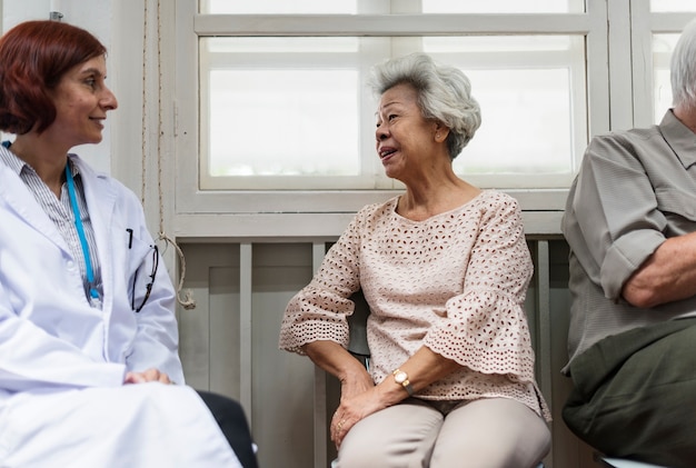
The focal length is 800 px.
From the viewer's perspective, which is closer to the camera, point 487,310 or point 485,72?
point 487,310

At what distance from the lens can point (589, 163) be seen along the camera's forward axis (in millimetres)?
1852

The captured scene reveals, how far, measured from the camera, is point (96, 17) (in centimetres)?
207

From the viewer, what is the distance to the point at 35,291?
1.47 m

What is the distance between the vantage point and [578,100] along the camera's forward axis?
7.65ft

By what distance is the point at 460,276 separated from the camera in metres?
1.86

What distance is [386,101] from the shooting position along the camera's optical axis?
2055 mm

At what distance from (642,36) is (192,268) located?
1.44m

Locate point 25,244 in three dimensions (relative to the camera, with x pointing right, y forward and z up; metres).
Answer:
(-0.60, 1.50, -0.02)

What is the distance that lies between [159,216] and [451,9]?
1.03m

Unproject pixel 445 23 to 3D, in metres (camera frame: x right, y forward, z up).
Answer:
(0.28, 2.28, 0.60)

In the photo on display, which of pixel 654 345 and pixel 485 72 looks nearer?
pixel 654 345

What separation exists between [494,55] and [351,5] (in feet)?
1.44

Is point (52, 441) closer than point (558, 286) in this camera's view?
Yes

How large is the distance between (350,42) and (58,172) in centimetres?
97

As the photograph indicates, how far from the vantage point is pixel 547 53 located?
233 cm

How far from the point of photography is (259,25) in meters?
2.27

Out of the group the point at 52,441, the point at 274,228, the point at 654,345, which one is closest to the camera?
the point at 52,441

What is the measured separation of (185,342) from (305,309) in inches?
19.5

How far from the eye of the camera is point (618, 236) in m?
1.73

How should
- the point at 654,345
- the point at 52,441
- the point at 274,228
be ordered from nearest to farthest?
the point at 52,441
the point at 654,345
the point at 274,228

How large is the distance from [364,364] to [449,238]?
39 centimetres

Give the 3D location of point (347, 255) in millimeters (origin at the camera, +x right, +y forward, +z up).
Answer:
(-1, 2033, -54)
